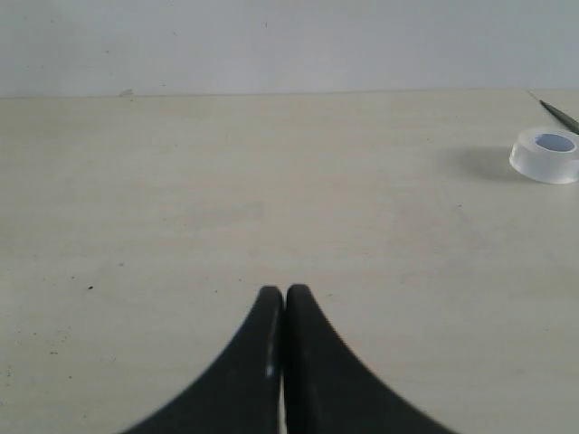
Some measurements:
Let me check the distance from the point at (122,186) to the thin dark rod seen at (560,115).
[A] 314 mm [B] 2151 mm [C] 596 mm [D] 1132 mm
=> C
Measure how far the beige table seen at (227,181) and the point at (498,40) are from each other.
[A] 2230 mm [B] 1019 mm [C] 466 mm [D] 213 mm
=> C
Is the gap between the camera and the point at (156,150) smaller than 1000 mm?
[A] Yes [B] No
=> A
Please compute the straight-line distance between the point at (353,228) and the point at (156,150).
[A] 276 mm [B] 162 mm
=> A
Which is further off, the beige table seen at (227,181) or the thin dark rod seen at (560,115)?
[A] the beige table [B] the thin dark rod
=> B
Tell me the distance from the viewpoint to the point at (498,40).
[A] 665 mm [B] 384 mm
=> A
